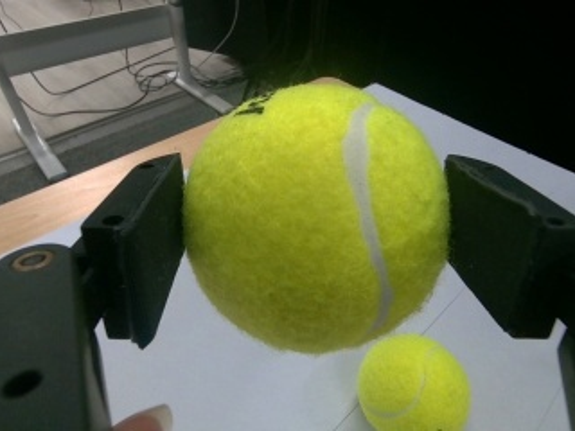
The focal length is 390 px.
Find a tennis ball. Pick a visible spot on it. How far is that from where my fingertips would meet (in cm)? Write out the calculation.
Where the fingertips would meet: pixel (304, 198), depth ≈ 10.8 cm
Tennis ball: pixel (412, 385), depth ≈ 21.8 cm
Ahead = object depth − fingertip depth = 21.8 − 10.8 = 11.0 cm
Right of the fingertips ≈ 6.6 cm
Down from the fingertips ≈ 10.0 cm
Total distance = √(ahead² + right² + down²) = √(11.0² + 6.6² + 10.0²) = 16.3 cm
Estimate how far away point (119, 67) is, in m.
2.238
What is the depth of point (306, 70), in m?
1.590
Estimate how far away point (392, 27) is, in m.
1.350
